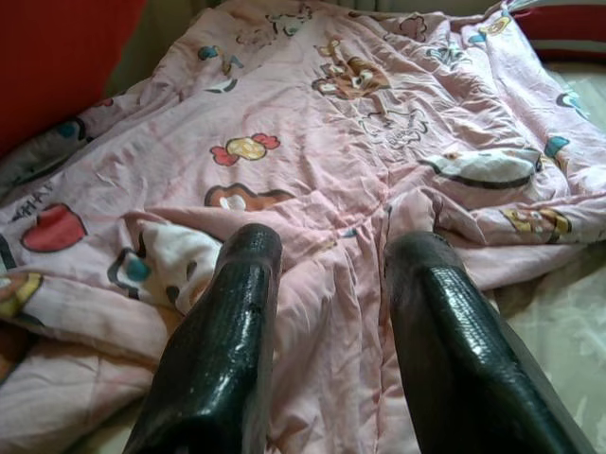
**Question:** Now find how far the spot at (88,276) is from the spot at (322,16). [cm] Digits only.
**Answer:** 109

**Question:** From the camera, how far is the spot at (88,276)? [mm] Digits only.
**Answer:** 369

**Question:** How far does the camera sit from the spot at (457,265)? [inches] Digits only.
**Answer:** 3

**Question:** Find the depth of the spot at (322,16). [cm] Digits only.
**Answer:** 116

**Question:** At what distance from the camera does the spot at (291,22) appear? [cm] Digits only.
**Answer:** 110

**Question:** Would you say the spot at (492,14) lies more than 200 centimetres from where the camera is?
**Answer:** no

